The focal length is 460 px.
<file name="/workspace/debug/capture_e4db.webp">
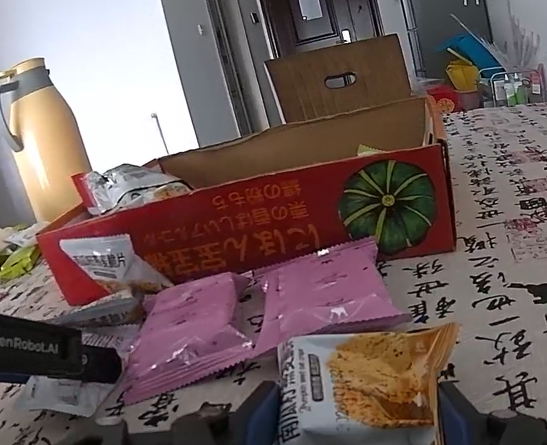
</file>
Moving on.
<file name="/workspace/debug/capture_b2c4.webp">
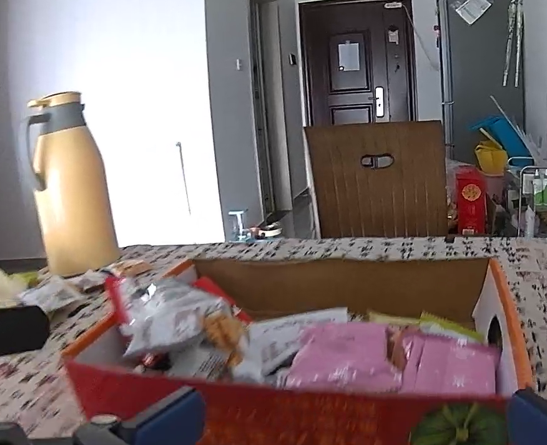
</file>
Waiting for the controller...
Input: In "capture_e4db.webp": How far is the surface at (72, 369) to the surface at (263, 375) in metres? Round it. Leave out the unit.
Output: 0.1
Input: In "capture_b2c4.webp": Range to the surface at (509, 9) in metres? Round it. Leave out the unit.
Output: 2.6
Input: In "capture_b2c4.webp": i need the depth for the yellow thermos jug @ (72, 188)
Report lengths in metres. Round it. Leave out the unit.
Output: 0.7
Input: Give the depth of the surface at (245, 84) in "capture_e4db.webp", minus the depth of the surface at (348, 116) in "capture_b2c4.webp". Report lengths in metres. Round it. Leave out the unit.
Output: -0.7
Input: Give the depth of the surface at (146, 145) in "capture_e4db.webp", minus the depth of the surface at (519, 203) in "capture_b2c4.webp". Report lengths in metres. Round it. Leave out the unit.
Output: 1.2
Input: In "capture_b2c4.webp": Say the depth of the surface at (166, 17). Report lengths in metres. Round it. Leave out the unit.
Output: 2.8
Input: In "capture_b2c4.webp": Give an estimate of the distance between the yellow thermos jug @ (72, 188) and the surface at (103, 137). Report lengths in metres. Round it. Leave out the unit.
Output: 2.6
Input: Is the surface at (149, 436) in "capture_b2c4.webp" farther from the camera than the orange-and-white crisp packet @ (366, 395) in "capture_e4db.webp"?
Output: No.
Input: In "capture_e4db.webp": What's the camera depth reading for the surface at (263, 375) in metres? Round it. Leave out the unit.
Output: 0.2
